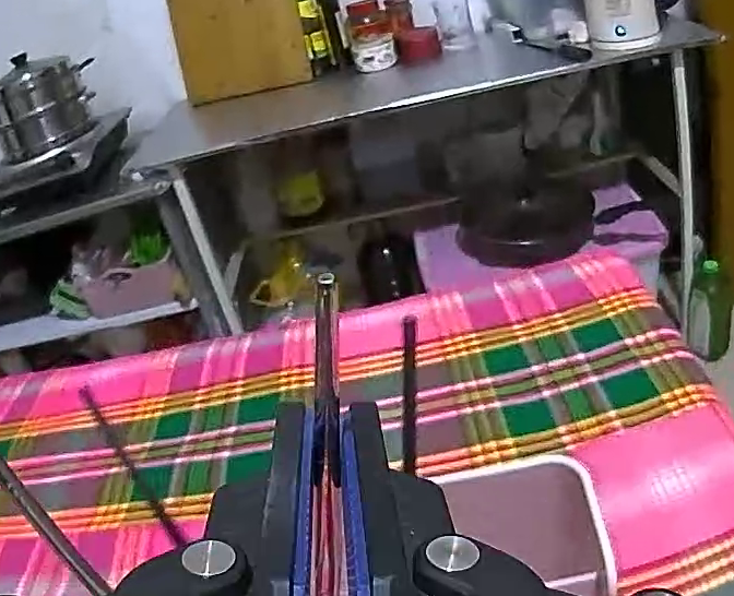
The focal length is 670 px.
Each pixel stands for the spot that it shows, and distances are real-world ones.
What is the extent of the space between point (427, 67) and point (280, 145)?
0.40 meters

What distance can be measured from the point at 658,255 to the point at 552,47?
0.50 meters

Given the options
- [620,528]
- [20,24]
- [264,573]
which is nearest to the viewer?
[264,573]

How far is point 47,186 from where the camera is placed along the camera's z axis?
4.097ft

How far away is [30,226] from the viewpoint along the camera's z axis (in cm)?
123.0

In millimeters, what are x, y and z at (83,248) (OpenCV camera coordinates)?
(-618, -104, 1377)

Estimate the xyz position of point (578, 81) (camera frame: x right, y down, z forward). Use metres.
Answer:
(0.494, -0.491, 1.441)

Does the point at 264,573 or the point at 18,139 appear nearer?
the point at 264,573

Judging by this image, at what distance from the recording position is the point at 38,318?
143.7cm

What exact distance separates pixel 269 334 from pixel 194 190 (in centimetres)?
74.9

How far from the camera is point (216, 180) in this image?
151.8cm

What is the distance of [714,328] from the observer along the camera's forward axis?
138.8 cm

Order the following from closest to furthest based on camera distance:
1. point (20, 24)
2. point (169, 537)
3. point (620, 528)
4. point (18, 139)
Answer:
point (620, 528)
point (169, 537)
point (18, 139)
point (20, 24)

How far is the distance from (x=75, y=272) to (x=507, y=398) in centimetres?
113.6

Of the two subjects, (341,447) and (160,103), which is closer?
(341,447)

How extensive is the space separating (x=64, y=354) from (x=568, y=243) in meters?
1.21

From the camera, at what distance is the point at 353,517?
9.0 cm

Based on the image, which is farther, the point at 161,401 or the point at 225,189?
the point at 225,189

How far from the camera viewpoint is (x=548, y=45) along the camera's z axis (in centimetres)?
127.9

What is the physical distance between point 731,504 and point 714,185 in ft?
4.11

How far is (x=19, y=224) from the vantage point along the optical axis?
124.0 centimetres

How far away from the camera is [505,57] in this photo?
4.242 feet

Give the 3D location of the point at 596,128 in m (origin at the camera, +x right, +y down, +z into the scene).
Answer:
(0.564, -0.405, 1.534)
